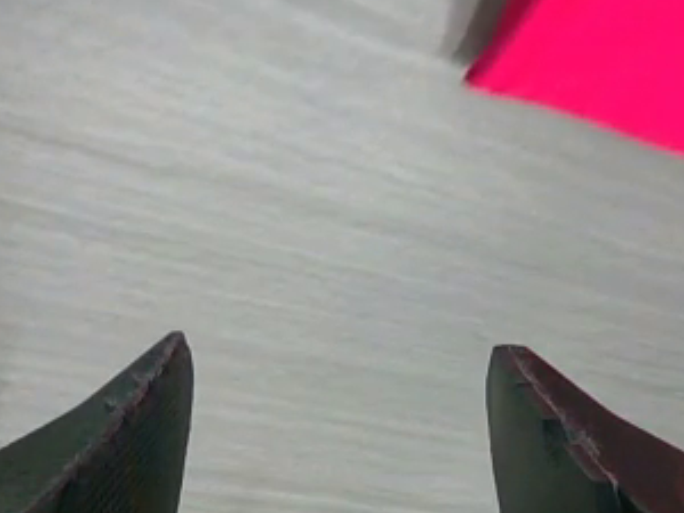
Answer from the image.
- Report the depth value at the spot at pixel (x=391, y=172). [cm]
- It's 29.7 centimeters away.
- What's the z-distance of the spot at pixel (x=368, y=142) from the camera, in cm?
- It's 28.9 centimeters away.
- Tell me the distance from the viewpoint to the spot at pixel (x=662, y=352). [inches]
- Looks like 14.6 inches.
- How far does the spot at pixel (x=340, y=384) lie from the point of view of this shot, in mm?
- Estimated at 347 millimeters.
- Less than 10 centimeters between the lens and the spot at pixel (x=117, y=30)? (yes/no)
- No
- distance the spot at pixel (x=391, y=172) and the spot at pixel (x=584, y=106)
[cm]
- About 6.6 centimeters, straight-line.
